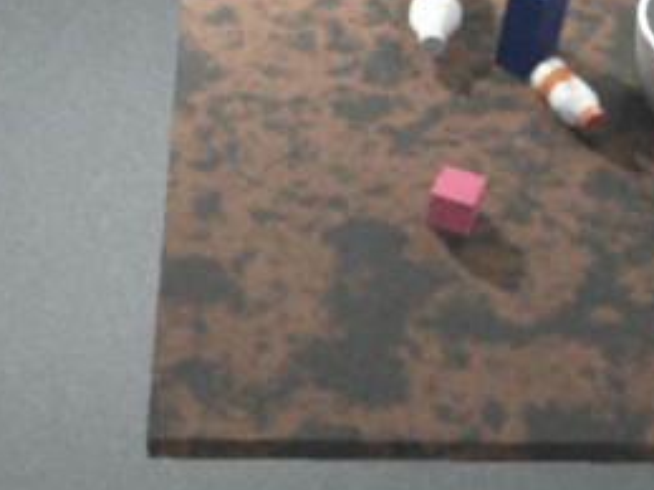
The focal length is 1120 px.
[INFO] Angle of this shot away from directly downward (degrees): 44
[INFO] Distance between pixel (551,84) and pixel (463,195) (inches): 8.8
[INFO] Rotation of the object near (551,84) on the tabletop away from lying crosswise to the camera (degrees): 64
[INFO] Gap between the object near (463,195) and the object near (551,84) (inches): 6.4
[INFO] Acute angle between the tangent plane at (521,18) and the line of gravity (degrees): 0
